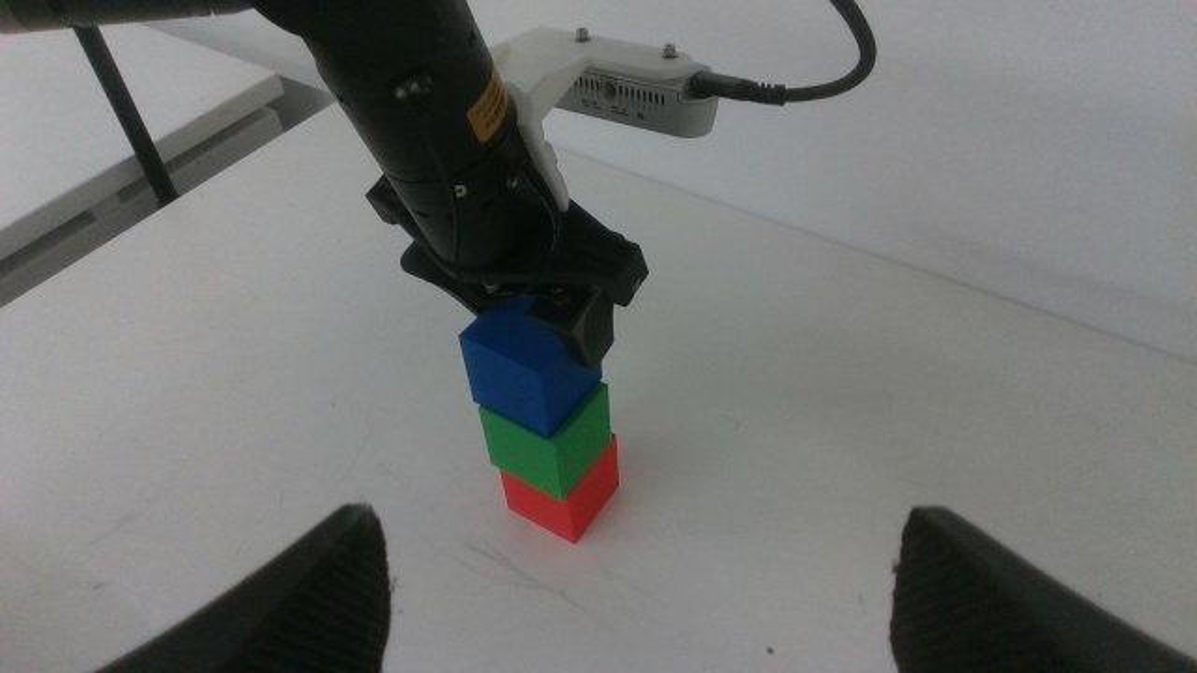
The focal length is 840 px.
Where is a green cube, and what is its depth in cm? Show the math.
Position in the image: (547, 460)
Edges: (491, 459), (610, 435)
Span in the image = sqrt((610 - 491)^2 + (459 - 435)^2) = 121 px
Physical span: about 6.8 cm
Distance from the camera = focal length * physical span / span in the image = 840 * 6.8 / 121 = 47.2 cm
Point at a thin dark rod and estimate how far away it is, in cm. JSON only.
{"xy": [101, 64], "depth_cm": 70.5}
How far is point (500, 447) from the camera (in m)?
0.460
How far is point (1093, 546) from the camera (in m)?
0.494
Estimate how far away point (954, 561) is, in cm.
10.1
